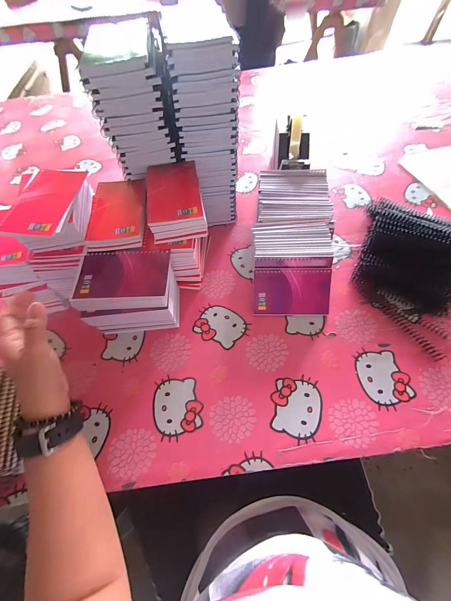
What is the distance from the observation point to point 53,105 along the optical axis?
0.82m

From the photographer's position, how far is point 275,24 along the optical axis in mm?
1122

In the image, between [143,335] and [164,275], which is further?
[143,335]

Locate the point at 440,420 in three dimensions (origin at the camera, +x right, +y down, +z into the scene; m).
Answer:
(0.305, 0.170, 0.330)

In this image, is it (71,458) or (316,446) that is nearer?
(71,458)

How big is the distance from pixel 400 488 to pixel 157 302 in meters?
1.24

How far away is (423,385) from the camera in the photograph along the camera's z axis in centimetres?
35.1

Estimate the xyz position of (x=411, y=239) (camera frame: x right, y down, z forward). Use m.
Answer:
(0.326, -0.107, 0.407)

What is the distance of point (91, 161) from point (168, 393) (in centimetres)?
67.1

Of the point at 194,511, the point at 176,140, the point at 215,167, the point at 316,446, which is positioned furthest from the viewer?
the point at 194,511

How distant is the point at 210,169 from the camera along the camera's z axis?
0.41 metres

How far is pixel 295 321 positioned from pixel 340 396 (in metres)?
0.13

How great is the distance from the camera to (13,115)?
0.80 meters

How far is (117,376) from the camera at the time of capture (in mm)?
380

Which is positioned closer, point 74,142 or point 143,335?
point 143,335

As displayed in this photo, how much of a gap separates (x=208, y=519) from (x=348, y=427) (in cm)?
34.2

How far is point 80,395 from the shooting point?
14.63 inches

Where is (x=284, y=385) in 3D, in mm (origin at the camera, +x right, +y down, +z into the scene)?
(92, 133, 362)

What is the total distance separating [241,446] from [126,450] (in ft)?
0.55

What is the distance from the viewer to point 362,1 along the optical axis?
1325 mm

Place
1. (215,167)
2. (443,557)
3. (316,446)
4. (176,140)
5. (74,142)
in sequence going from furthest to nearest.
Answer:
(443,557)
(74,142)
(215,167)
(176,140)
(316,446)

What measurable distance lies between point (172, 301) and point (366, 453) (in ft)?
1.15

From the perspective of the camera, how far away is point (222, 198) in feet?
1.52
